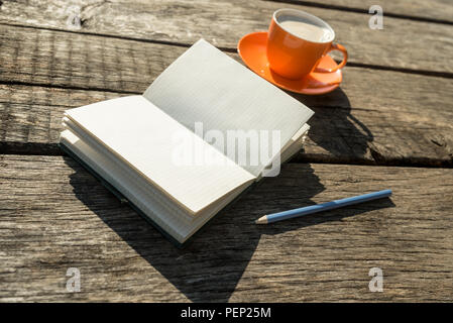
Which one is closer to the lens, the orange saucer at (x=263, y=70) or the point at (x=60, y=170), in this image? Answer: the point at (x=60, y=170)
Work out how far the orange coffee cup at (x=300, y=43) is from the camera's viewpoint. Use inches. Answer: around 33.8 in
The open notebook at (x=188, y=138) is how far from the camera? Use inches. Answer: around 28.4 in
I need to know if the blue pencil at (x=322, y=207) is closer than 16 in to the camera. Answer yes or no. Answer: no
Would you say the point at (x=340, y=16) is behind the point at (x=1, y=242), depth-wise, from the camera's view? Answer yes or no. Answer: yes
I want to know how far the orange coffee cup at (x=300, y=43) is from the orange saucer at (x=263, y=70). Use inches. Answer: around 3.1 in
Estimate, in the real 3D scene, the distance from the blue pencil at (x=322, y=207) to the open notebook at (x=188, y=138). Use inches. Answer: around 6.8 in
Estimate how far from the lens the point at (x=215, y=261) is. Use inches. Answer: around 25.8 in
